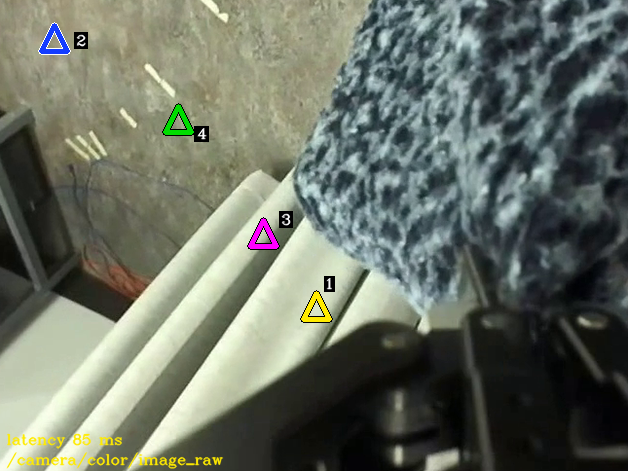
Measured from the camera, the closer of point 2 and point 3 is point 3.
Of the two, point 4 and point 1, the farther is point 4.
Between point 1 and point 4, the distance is 1.00 m.
